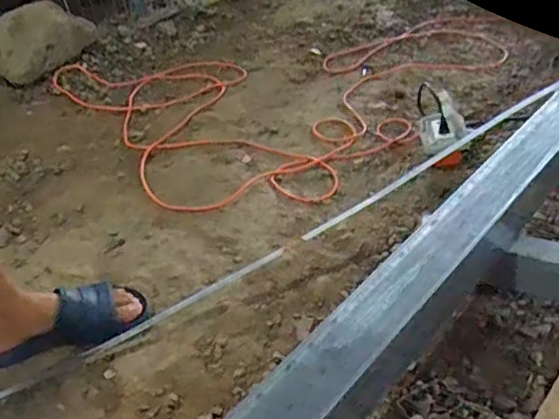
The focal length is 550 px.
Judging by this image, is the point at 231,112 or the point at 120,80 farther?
the point at 120,80

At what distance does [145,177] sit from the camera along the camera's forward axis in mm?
1247

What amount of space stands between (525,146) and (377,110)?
0.573m

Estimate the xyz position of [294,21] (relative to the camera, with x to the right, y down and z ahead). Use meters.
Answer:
(0.053, -0.677, 1.990)

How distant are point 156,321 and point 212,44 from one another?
4.004ft

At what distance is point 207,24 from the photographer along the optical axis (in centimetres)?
200.5

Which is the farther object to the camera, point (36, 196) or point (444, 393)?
point (36, 196)

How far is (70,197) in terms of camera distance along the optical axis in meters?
1.228

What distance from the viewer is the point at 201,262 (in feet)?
3.313

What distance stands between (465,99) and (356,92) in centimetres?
28.5

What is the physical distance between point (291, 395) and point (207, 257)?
498 millimetres

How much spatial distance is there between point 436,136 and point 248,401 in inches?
31.68

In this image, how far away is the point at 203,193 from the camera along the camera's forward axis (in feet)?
3.837

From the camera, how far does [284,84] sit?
1.593 m

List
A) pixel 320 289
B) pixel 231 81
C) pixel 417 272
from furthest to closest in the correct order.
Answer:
pixel 231 81 > pixel 320 289 > pixel 417 272

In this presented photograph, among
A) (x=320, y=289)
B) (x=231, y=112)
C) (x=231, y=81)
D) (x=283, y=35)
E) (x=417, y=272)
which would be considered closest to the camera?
(x=417, y=272)

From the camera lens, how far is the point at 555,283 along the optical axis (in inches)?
32.18

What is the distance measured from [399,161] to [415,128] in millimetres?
120

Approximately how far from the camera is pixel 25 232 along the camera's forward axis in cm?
114.4

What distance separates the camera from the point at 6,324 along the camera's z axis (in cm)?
88.2

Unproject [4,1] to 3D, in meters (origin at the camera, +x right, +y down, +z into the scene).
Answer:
(-0.994, -0.753, 2.005)

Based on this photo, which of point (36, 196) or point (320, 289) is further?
point (36, 196)

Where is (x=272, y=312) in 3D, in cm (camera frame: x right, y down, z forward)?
(-1.1, 17.1, 91.7)
